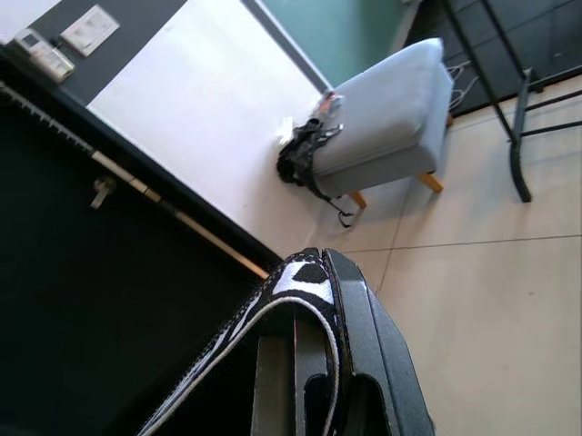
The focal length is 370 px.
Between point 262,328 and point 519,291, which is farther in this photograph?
point 519,291

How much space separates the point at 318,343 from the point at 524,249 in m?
1.013

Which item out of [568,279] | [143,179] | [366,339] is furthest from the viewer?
[143,179]

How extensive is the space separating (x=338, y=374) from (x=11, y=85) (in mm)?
1298

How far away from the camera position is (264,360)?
0.070 meters

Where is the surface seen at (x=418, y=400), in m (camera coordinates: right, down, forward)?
(0.023, 0.034, 0.066)

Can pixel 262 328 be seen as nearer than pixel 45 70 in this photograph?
Yes

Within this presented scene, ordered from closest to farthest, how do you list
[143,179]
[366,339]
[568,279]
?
[366,339], [568,279], [143,179]

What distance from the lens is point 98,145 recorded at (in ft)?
3.628

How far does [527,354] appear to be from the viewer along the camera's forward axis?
798mm

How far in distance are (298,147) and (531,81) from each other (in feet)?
2.583

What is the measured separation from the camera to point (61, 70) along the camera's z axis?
3.437ft

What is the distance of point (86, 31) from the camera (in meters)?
1.096

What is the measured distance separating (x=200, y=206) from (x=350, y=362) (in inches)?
46.62

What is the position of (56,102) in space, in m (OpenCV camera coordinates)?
(-0.672, -0.319, 1.049)

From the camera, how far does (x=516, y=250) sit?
91.5cm

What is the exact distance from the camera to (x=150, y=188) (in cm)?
117.8

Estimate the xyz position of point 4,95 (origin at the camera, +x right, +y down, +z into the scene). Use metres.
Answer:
(-0.801, -0.329, 1.024)

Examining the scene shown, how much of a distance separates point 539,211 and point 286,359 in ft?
3.507

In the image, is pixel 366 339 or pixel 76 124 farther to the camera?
pixel 76 124

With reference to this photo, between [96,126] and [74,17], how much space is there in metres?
0.330

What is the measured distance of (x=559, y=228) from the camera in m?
0.878

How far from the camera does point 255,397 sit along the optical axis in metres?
0.066
